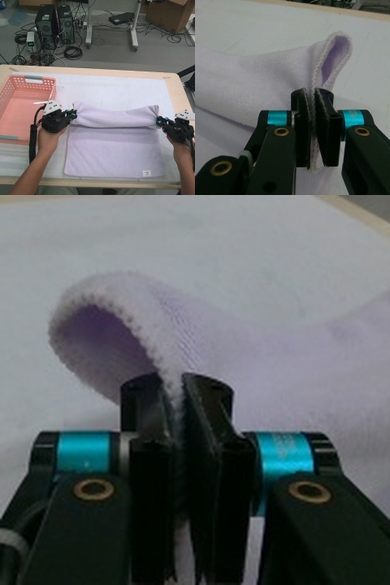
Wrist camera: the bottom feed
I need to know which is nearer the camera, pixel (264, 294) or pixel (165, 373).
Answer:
Pixel (165, 373).
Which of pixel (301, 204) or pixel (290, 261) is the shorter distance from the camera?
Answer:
Pixel (290, 261).
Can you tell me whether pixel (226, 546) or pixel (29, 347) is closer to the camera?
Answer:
Pixel (226, 546).
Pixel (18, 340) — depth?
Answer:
24.1 cm.
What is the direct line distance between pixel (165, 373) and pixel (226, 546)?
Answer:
3.8 cm.
